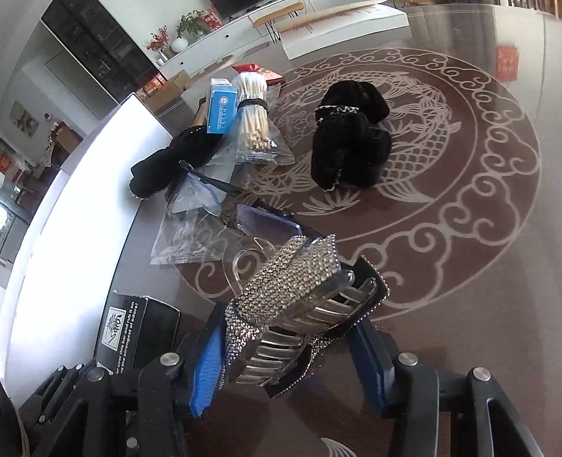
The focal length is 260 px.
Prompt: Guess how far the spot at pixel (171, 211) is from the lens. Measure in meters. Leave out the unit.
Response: 0.236

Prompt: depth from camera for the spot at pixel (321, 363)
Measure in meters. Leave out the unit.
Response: 0.119

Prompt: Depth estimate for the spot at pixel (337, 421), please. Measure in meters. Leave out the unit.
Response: 0.099

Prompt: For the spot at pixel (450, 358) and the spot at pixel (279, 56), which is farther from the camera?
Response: spot at pixel (279, 56)

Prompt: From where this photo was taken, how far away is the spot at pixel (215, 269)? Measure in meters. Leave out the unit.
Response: 0.184

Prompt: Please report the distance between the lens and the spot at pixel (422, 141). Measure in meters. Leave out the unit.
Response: 0.162

